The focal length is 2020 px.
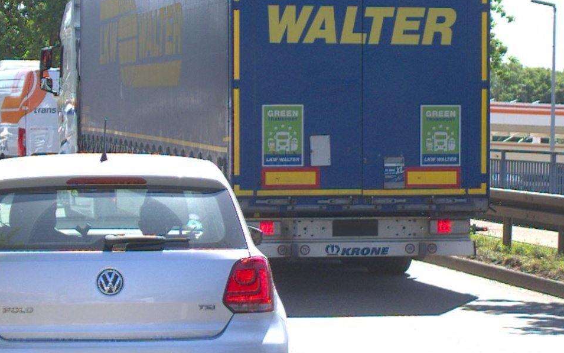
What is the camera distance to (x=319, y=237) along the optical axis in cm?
1951

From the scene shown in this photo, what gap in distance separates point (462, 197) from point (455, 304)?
121 cm

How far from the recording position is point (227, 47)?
20089 millimetres

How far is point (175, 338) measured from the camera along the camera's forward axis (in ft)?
28.6

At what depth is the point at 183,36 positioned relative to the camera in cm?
2285

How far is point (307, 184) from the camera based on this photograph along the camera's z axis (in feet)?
62.9

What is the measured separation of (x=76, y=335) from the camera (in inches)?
343

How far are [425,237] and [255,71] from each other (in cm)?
236

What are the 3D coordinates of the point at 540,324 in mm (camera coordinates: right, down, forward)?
(2117, 1209, 16741)

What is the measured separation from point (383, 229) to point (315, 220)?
3565 millimetres

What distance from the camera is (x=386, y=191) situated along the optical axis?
1931 centimetres

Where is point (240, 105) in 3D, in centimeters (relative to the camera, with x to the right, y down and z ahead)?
(-40, -67, 1944)

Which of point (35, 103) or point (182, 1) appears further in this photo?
point (35, 103)

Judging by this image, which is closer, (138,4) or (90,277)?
(90,277)

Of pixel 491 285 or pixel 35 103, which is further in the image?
pixel 35 103

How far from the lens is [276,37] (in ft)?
62.5

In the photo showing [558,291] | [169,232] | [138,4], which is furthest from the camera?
[138,4]

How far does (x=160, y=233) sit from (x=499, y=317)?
9.01 meters

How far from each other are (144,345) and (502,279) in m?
13.4

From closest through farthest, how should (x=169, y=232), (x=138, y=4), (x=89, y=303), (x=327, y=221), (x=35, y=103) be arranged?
(x=89, y=303), (x=169, y=232), (x=327, y=221), (x=138, y=4), (x=35, y=103)

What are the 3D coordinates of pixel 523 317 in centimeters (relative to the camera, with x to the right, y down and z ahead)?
(207, 120, 1751)

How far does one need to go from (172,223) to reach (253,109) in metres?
9.98

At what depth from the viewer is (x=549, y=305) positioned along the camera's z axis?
1864 centimetres
